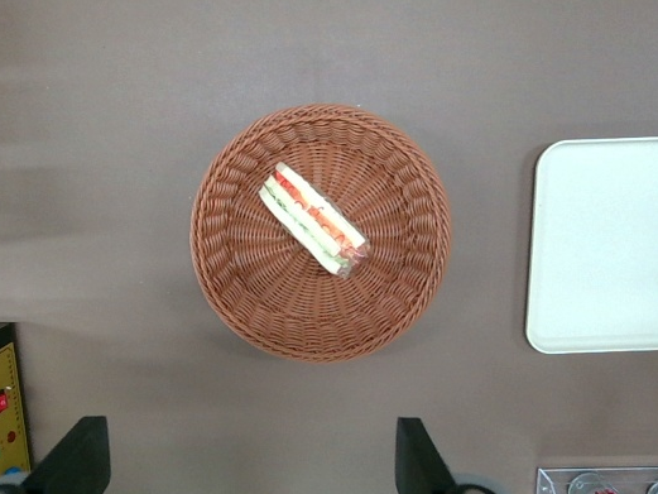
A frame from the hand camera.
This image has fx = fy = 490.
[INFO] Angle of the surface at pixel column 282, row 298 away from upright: 84 degrees
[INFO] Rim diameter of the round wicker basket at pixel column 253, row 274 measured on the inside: 27 centimeters
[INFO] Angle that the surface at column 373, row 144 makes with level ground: 60 degrees
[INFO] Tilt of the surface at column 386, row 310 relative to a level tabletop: 49 degrees
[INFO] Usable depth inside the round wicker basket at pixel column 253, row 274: 5 centimeters
